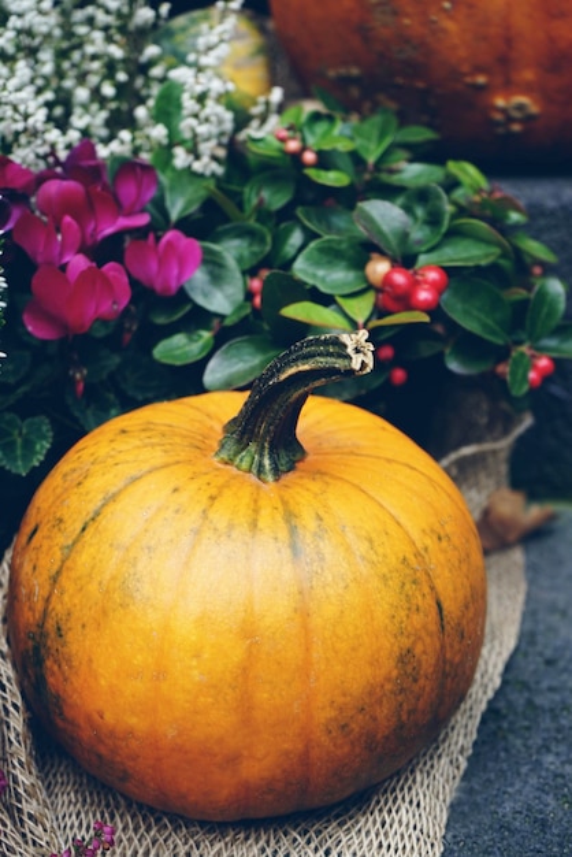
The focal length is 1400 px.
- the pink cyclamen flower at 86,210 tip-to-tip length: 0.040 metres
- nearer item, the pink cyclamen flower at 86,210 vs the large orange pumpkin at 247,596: The large orange pumpkin
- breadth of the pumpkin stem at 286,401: 0.027 metres
